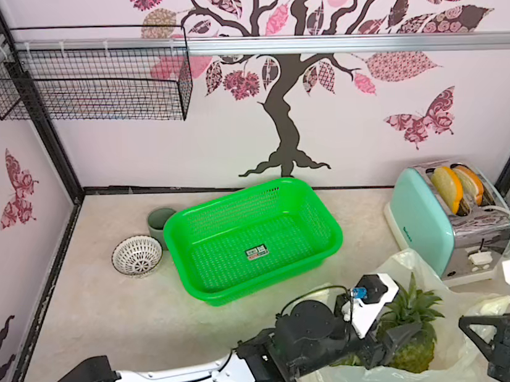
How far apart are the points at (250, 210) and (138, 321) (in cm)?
37.7
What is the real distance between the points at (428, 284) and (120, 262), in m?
0.683
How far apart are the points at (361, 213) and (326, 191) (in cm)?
13.0
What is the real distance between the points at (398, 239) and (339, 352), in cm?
54.5
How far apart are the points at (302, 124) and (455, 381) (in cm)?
71.4
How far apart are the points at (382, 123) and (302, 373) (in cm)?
73.3
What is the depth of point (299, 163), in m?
1.227
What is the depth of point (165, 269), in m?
1.063
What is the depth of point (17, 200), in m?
1.004
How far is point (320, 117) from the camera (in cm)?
112.0
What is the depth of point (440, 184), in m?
0.980
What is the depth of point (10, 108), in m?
0.902
